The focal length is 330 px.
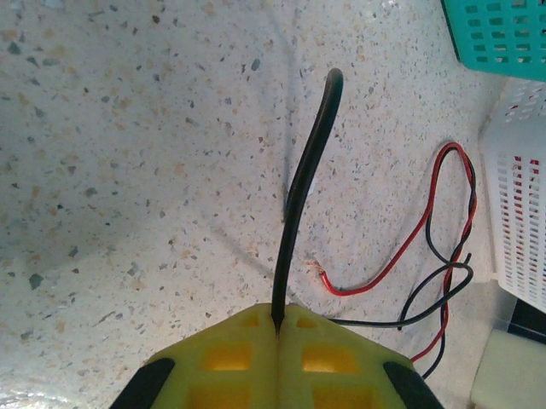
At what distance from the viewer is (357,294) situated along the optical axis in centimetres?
21.5

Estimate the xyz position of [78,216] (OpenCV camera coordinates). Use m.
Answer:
(-0.058, 0.004, 0.097)

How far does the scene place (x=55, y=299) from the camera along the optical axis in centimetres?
9.7

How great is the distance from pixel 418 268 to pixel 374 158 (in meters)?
0.126

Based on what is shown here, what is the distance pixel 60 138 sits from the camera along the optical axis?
9.1cm

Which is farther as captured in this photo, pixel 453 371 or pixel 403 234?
pixel 453 371

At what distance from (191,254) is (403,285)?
0.197 metres

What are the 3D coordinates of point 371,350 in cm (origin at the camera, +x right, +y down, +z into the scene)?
(2.0, 3.0, 6.7)

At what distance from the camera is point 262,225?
0.148 meters

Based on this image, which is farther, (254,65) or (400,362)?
(254,65)

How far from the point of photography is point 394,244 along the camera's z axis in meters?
0.239

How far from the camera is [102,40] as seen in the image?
0.094 m

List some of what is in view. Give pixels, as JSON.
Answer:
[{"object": "black cable", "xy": [306, 188]}, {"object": "red cable", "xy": [402, 251]}]

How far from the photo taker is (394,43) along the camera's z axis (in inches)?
7.75

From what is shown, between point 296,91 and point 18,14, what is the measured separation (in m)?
0.100

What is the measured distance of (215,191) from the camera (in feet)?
0.422

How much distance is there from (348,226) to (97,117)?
0.466 feet

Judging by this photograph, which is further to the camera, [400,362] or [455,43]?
[455,43]
